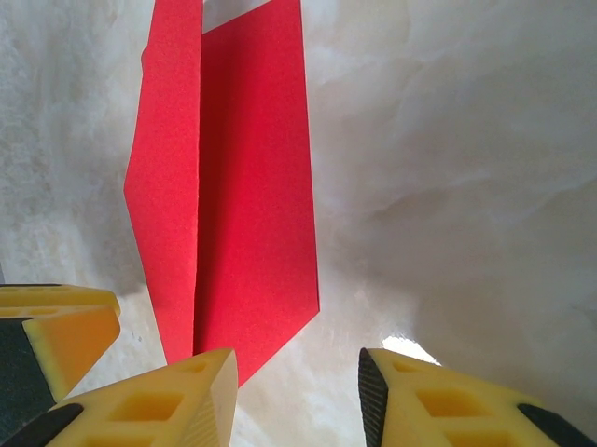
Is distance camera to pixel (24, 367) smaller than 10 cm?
no
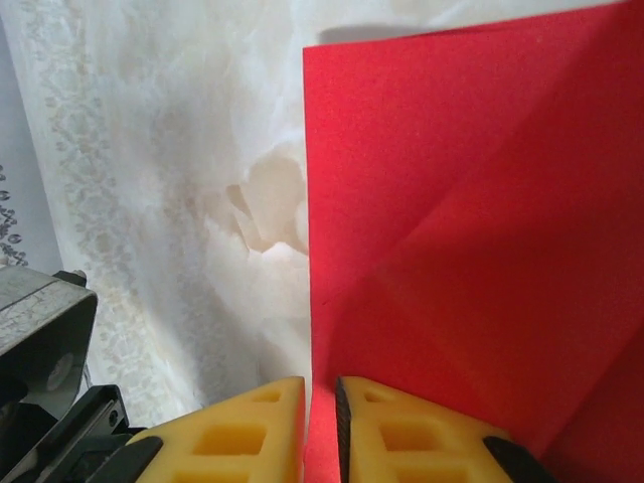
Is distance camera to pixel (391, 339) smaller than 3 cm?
no
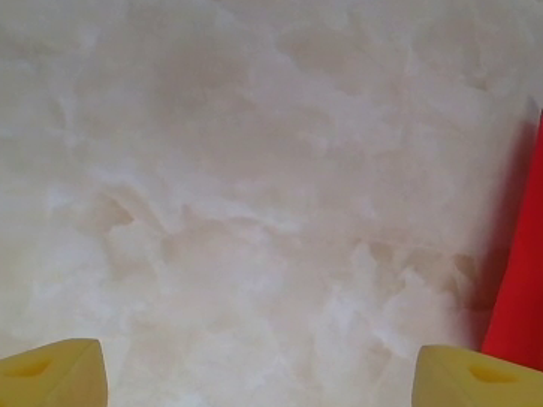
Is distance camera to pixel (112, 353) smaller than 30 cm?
yes
